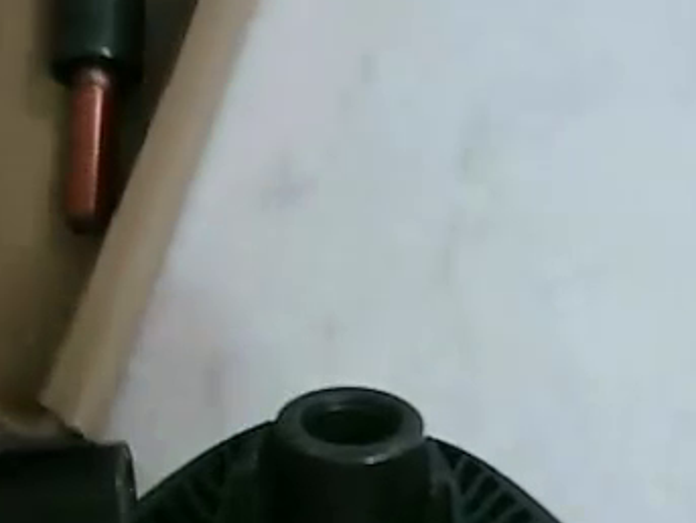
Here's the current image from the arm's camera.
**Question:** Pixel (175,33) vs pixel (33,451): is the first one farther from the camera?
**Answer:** yes

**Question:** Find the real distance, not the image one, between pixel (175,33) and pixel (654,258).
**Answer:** roughly 11.2 cm

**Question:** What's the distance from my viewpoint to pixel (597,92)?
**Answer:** roughly 20.4 cm

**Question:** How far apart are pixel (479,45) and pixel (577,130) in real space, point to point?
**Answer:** roughly 2.9 cm

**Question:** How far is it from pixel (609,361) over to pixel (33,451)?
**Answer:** roughly 11.4 cm

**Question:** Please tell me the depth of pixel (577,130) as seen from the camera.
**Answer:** roughly 20.1 cm

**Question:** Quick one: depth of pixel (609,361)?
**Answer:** roughly 18.8 cm

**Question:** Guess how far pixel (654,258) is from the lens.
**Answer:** roughly 19.5 cm

